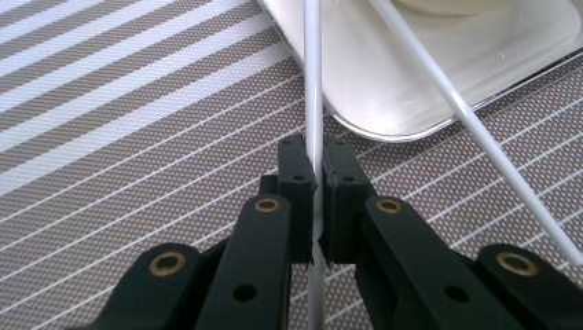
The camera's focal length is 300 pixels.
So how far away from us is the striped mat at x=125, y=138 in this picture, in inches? 5.7
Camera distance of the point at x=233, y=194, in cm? 13.2
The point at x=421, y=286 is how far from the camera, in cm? 5.2
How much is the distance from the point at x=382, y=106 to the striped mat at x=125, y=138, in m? 0.124
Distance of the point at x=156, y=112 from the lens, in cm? 14.7
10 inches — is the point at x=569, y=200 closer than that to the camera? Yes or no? yes
